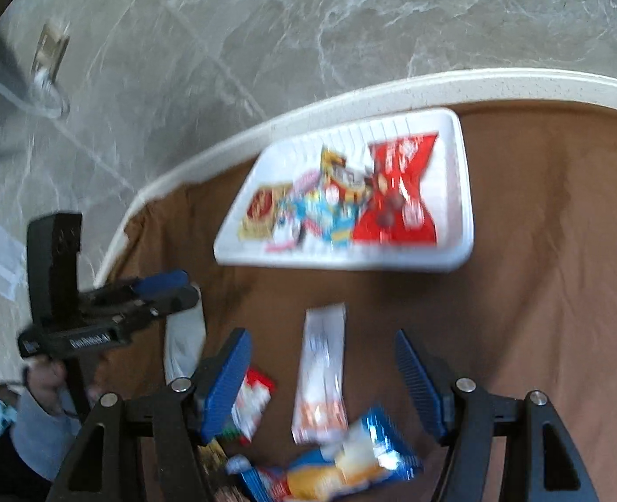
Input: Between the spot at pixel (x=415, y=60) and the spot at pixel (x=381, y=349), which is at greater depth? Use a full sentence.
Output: Of the two, the spot at pixel (x=415, y=60) and the spot at pixel (x=381, y=349), the farther is the spot at pixel (x=415, y=60).
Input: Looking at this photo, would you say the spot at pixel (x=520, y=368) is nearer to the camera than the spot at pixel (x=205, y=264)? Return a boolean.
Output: true
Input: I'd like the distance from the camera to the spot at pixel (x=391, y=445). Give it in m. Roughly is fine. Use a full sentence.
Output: The distance from the camera to the spot at pixel (x=391, y=445) is 0.14 meters.
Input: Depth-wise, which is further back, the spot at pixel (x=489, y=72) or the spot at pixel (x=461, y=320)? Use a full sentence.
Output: Between the spot at pixel (x=489, y=72) and the spot at pixel (x=461, y=320), the one lying at greater depth is the spot at pixel (x=489, y=72).
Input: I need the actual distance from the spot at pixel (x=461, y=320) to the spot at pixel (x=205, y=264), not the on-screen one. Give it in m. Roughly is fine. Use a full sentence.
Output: The vector from the spot at pixel (x=461, y=320) to the spot at pixel (x=205, y=264) has a length of 0.33 meters.
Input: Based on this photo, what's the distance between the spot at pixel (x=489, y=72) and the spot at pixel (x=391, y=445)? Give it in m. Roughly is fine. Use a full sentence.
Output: The direct distance between the spot at pixel (x=489, y=72) and the spot at pixel (x=391, y=445) works out to 0.38 meters.
